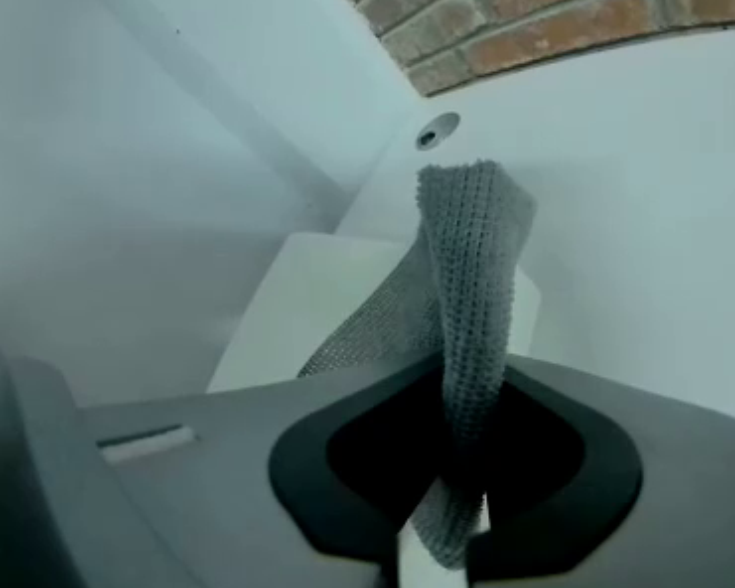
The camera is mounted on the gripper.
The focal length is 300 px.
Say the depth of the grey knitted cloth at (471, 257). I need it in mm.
The distance from the camera to the grey knitted cloth at (471, 257) is 71mm.
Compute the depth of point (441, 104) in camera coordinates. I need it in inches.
From the lens, point (441, 104) is about 13.6in away.
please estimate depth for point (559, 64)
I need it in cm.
The distance from the camera to point (559, 64) is 21.0cm.
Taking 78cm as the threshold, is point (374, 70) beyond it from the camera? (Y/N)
N
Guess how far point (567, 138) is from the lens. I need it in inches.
The distance between the lens and point (567, 138) is 7.0in.
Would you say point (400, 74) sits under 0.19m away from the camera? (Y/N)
N
